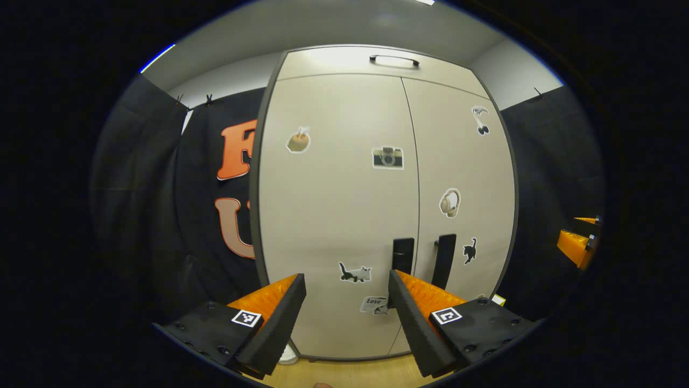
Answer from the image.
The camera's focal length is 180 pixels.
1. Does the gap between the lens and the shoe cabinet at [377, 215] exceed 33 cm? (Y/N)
N.
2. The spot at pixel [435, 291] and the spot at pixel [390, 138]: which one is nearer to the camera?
The spot at pixel [435, 291].
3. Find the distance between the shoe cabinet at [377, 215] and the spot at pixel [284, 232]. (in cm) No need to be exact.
15 cm.
